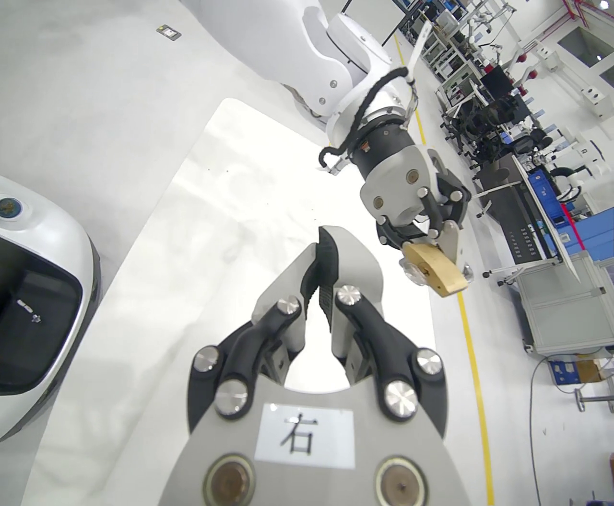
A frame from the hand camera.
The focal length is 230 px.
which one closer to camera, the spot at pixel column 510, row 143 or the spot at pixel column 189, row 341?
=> The closer one is the spot at pixel column 189, row 341.
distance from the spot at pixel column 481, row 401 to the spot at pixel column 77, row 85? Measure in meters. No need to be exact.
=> Best guess: 3.2m.
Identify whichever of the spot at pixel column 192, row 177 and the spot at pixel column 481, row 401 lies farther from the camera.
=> I think the spot at pixel column 481, row 401.
